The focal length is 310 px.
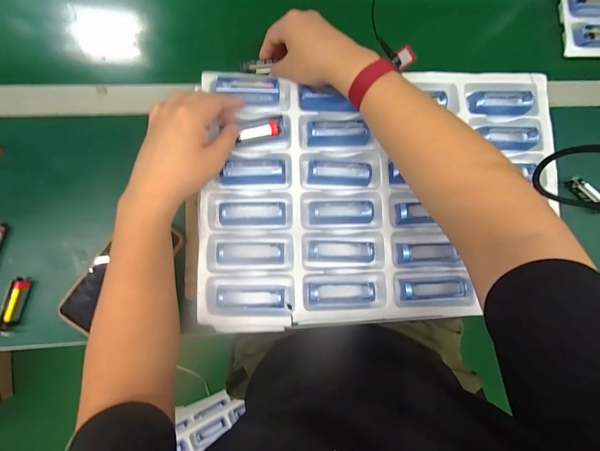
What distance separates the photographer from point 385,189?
38.4cm

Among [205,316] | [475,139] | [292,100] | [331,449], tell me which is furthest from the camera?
[292,100]

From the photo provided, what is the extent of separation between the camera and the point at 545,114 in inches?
16.06

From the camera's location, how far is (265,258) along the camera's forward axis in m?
0.358

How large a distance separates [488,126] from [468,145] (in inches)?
6.41

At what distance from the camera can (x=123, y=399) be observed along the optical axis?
0.305m

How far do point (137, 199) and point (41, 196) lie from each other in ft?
0.738

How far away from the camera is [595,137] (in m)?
0.689

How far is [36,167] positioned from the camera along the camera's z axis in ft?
1.379

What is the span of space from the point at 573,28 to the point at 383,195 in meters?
0.424

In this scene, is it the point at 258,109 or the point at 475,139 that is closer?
the point at 475,139

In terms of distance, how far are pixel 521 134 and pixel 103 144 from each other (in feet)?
1.962

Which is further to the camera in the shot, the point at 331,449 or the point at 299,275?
the point at 299,275

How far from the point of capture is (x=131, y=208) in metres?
0.297

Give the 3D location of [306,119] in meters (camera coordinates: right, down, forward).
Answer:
(0.008, -0.133, 0.387)

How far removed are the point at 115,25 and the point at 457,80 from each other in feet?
3.610

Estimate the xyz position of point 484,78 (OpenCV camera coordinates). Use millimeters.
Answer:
(247, -196, 411)

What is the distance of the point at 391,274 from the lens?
1.221 feet

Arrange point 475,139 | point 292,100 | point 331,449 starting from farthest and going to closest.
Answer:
1. point 292,100
2. point 475,139
3. point 331,449

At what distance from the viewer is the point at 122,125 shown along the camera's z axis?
1.516 feet

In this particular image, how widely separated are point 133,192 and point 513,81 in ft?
1.622

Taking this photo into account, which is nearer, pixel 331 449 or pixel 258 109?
pixel 331 449

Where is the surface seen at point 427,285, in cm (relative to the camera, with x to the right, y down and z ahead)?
(16.4, 7.7, 39.3)
